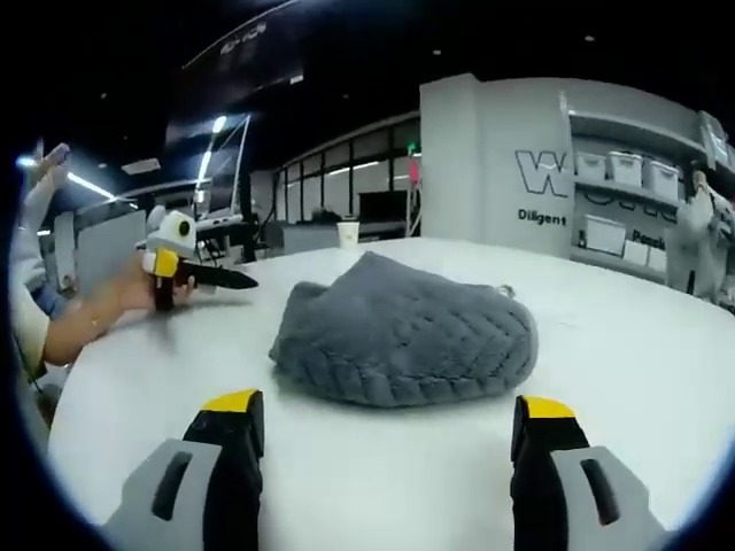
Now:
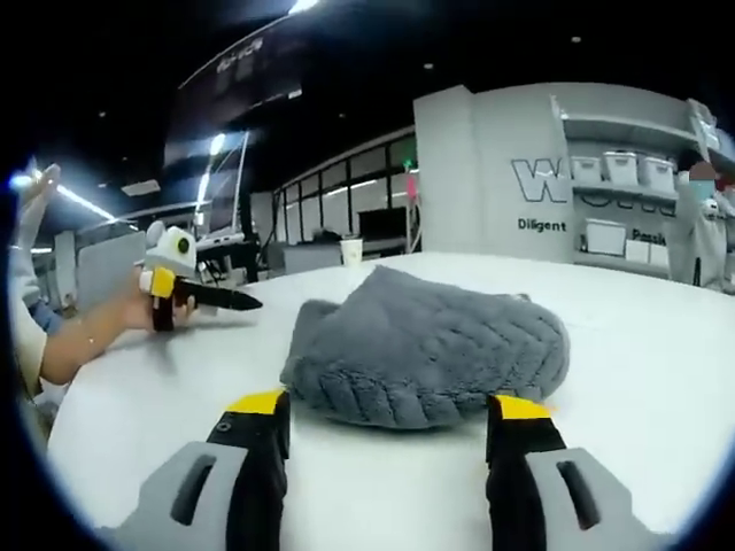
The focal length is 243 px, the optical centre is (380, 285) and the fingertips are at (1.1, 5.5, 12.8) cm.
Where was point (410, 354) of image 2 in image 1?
[384, 337]
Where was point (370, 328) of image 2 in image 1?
[351, 312]
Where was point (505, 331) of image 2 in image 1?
[475, 323]
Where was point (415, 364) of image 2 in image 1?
[387, 347]
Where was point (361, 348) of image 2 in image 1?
[341, 329]
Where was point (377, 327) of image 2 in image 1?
[358, 311]
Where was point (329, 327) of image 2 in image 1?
[315, 309]
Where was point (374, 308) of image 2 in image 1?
[358, 292]
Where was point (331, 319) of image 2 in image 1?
[318, 301]
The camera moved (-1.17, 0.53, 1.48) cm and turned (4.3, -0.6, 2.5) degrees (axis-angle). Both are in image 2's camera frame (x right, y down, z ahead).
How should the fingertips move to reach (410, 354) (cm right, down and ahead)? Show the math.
Match in image 1: (384, 337)
Lens distortion: small
Without the rotation = (384, 337) rotated by (-4.3, 0.6, -2.5) degrees = (389, 356)
Disparity in x = 389 - 410 = -21 px
Pixels from centre = 389 - 380 = 9 px
Depth = (focal length * move right - pixels from centre * move ahead) / disparity = (243 * (-1.17) - 9 * 1.48) / (-21) = (-284.31 - 13.32) / (-21) = -297.63 / (-21) = 14.2 cm
Right of the camera = (x - centre x) * depth / focal length = (410 - 380) * 14.2 / 243 = 1.8 cm
Down from the camera = (y - centre y) * depth / focal length = (354 - 285) * 14.2 / 243 = 4.0 cm
From the fingertips = (right, down, depth) - fingertips = (1.8, 4.0, 14.2) - (1.1, 5.5, 12.8) = (0.7, -1.5, 1.4) cm
Would closing now pinch that exact spot? maybe
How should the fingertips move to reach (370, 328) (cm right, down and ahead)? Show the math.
Match in image 1: (351, 312)
Lens distortion: small
Without the rotation = (351, 312) rotated by (-4.3, 0.6, -2.5) degrees = (355, 332)
Disparity in x = 355 - 370 = -15 px
Pixels from centre = 355 - 380 = -25 px
Depth = (focal length * move right - pixels from centre * move ahead) / disparity = (243 * (-1.17) - (-25) * 1.48) / (-15) = (-284.31 - (-37)) / (-15) = -247.31 / (-15) = 16.5 cm
Right of the camera = (x - centre x) * depth / focal length = (370 - 380) * 16.5 / 243 = -0.7 cm
Down from the camera = (y - centre y) * depth / focal length = (328 - 285) * 16.5 / 243 = 2.9 cm
From the fingertips = (right, down, depth) - fingertips = (-0.7, 2.9, 16.5) - (1.1, 5.5, 12.8) = (-1.8, -2.6, 3.7) cm
Would closing now pinch that exact spot? no
